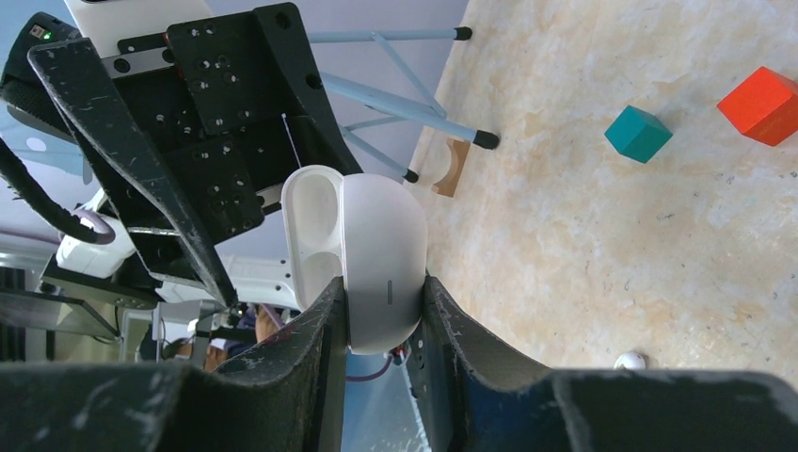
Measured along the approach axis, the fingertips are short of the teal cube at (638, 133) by 5.3 in.
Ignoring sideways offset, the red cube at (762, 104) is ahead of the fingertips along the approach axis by 3.6 in.
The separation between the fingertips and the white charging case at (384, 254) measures 1.3 in.
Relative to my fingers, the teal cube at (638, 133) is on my right.
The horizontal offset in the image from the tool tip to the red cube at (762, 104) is 7.1 in to the right.
